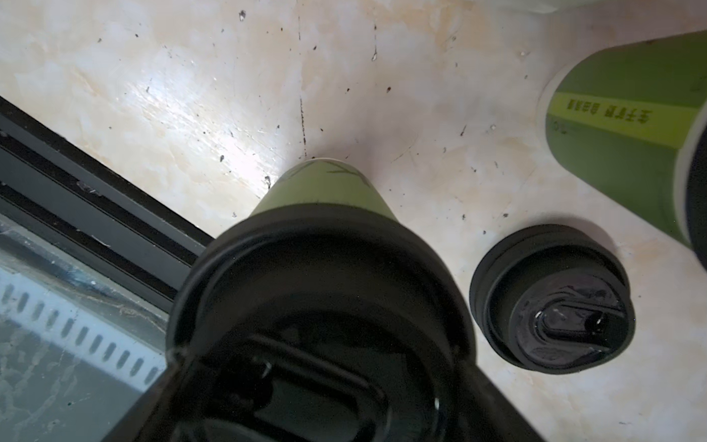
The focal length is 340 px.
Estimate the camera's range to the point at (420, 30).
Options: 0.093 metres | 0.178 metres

0.178 metres

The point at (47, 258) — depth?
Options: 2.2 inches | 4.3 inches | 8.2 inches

8.2 inches

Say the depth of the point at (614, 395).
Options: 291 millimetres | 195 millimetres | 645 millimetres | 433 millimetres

291 millimetres

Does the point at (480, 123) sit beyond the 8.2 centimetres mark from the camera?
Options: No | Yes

Yes

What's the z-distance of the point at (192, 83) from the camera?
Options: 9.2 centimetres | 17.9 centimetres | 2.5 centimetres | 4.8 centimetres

17.9 centimetres

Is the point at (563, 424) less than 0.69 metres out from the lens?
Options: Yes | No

Yes

